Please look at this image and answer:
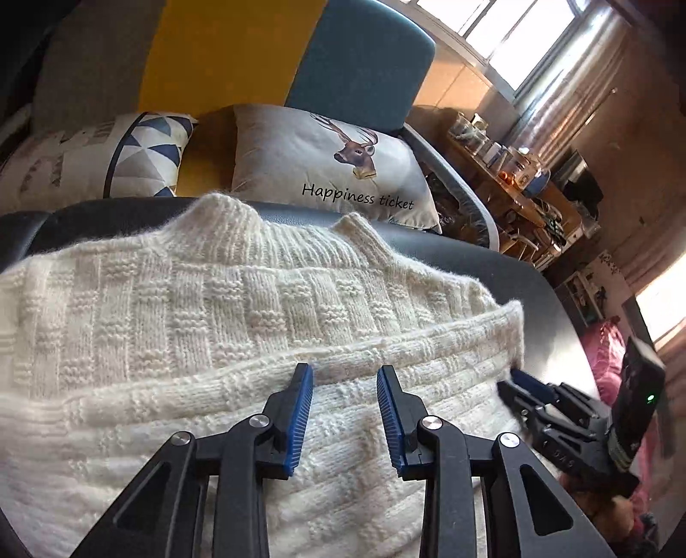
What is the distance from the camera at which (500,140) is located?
1.111 m

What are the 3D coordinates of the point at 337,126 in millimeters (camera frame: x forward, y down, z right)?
(506, -396, -11)

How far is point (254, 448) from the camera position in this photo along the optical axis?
0.209ft

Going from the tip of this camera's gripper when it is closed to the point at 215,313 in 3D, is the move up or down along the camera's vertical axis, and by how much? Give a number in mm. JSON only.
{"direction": "up", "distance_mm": 28}

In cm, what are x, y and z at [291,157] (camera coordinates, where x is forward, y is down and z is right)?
(43.7, -26.8, -9.5)

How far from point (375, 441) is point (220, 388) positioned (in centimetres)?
7.9

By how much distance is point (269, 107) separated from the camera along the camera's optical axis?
0.459 metres

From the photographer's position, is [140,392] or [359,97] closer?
[140,392]

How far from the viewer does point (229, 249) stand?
0.138 meters

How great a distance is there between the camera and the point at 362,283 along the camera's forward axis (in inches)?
6.93

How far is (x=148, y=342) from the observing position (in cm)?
9.8

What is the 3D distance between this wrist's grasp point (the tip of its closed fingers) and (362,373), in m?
0.017

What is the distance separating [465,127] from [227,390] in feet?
4.160

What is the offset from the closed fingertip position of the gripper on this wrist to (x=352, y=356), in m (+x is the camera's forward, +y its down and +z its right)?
(0.010, -0.004, 0.006)

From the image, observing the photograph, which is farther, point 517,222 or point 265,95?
point 517,222

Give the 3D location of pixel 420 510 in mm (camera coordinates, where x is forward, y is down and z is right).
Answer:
(101, 110, 41)

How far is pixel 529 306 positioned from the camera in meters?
0.367

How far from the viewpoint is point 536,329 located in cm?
33.6

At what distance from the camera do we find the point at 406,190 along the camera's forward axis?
576 mm

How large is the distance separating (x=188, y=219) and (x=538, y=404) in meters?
0.287

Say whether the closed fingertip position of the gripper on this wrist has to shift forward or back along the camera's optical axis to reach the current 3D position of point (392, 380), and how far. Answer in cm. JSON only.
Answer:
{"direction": "back", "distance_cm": 2.6}

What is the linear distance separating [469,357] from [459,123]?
116.6cm

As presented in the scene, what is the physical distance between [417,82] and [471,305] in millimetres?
753

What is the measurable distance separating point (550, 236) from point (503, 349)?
159.9 centimetres

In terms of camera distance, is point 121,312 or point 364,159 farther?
point 364,159

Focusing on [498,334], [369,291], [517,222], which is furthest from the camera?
[517,222]

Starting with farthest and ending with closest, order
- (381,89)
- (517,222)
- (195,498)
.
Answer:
(517,222)
(381,89)
(195,498)
